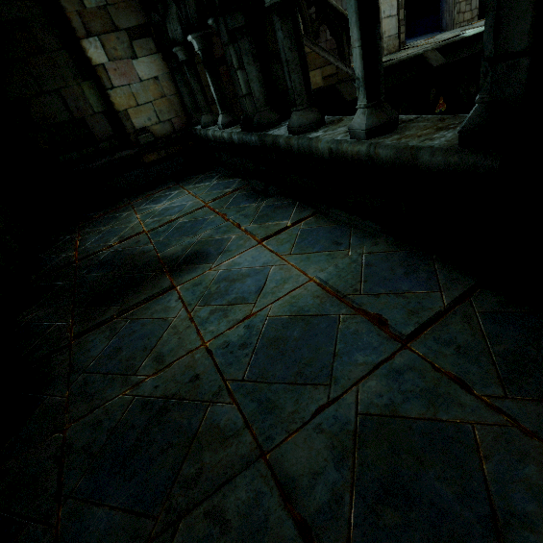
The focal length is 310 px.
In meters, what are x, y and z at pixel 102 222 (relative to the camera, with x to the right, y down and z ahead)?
(-3.00, -0.87, 5.59)

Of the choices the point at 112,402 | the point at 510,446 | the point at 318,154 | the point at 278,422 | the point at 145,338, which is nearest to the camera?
the point at 510,446

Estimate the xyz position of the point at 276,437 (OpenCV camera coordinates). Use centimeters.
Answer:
(3, 84, 158)

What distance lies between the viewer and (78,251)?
4.59 meters

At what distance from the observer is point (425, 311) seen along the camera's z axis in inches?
74.6

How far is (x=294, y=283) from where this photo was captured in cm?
256

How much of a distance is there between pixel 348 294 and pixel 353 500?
124 cm

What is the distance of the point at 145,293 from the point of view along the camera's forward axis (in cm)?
305

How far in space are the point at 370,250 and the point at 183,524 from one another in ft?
7.03

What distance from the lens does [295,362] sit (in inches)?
75.5

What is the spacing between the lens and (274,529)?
125 cm

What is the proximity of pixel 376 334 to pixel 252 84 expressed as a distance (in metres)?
3.25

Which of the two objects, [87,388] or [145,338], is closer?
[87,388]

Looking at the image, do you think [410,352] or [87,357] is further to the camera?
[87,357]

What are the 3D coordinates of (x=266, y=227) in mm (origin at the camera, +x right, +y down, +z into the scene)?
(-50, -505, 3516)

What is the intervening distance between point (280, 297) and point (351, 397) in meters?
1.03

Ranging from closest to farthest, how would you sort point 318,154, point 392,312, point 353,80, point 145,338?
point 392,312
point 145,338
point 318,154
point 353,80

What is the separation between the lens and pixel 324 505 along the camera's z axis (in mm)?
1290

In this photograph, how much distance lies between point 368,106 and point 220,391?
225cm

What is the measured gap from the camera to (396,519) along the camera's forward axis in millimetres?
1185

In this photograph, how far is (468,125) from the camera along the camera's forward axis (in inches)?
64.5

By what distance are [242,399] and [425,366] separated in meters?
1.04

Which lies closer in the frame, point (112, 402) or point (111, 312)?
point (112, 402)
